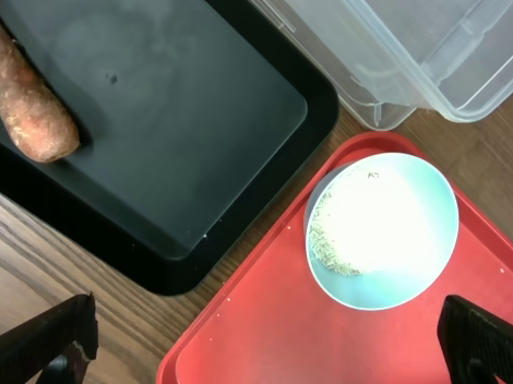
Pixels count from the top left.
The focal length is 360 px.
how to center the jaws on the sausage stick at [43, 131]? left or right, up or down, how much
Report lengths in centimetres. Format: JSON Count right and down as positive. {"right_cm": -13.6, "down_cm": -1.0}
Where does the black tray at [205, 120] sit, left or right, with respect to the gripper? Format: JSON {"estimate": "left"}
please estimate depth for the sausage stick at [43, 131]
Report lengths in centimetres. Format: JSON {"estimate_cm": 21.1}
